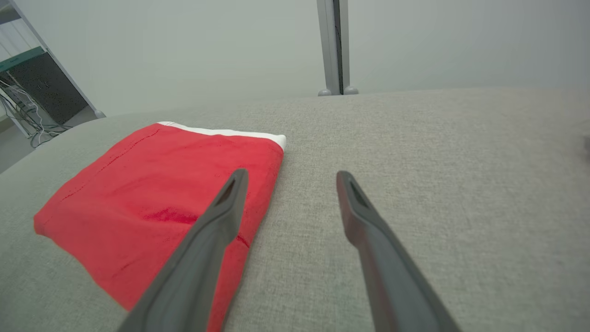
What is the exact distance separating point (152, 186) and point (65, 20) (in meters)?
0.912

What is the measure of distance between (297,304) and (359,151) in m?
0.147

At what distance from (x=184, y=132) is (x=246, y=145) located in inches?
2.90

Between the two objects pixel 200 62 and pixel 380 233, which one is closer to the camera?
pixel 380 233

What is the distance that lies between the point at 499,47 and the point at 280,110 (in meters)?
0.515

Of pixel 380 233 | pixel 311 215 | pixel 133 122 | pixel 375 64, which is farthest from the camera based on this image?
pixel 375 64

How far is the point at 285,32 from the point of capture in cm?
56.1

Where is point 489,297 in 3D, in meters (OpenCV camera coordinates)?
(0.107, 0.074, 0.117)

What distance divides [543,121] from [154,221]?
0.355 m

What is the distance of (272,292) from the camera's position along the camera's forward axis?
14.0cm

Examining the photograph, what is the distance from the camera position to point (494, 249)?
13.4 cm

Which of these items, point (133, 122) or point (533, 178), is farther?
point (133, 122)

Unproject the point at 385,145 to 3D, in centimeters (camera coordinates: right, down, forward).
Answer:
(9.1, -1.8, 22.5)

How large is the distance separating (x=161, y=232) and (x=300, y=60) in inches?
22.32

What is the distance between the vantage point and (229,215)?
81mm

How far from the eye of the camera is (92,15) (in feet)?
2.089

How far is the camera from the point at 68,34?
0.697m

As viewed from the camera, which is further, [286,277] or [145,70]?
[145,70]

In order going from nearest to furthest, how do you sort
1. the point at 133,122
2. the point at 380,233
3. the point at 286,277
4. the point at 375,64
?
the point at 380,233, the point at 286,277, the point at 133,122, the point at 375,64

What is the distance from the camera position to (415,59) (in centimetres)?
53.0

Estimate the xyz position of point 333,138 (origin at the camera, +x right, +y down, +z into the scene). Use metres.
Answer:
(0.044, -0.027, 0.249)

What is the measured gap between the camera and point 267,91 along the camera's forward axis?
67.7 cm

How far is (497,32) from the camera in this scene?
1.488 feet
